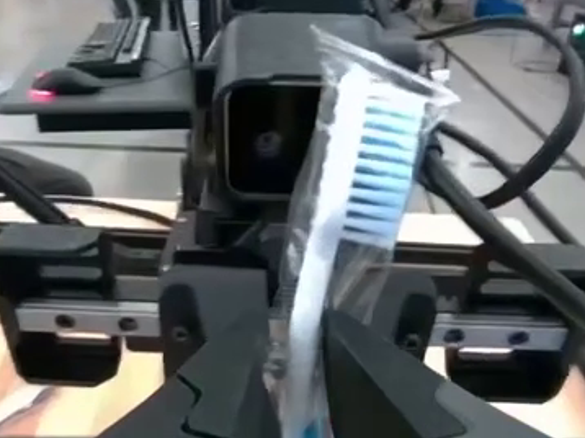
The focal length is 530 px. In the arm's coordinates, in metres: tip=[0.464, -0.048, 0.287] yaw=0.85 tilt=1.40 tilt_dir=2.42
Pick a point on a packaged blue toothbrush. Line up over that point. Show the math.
Packaged blue toothbrush: pixel (348, 223)
Where the gripper would land: (293, 329)
Gap right in the picture ≈ 0.012 m
Gap up in the picture ≈ 0.016 m
Picture right, in the arm's axes = (cos(yaw), sin(yaw)) = (cos(0.85), sin(0.85)) = (0.660, 0.751)
Picture up, in the arm's axes = (-sin(yaw), cos(yaw)) = (-0.751, 0.660)
Move = gap right * picture right + gap up * picture up = 0.012 * (0.660, 0.751) + 0.016 * (-0.751, 0.660) = (-0.004, 0.020) m
New position = tip + move = (0.464, -0.048) + (-0.004, 0.020) = (0.460, -0.028) m
Length of the move = sqrt((-0.004)^2 + 0.020^2) = 0.02040 m
Already lined up (within 0.02 m)? 0.02040 >= 0.02, so no
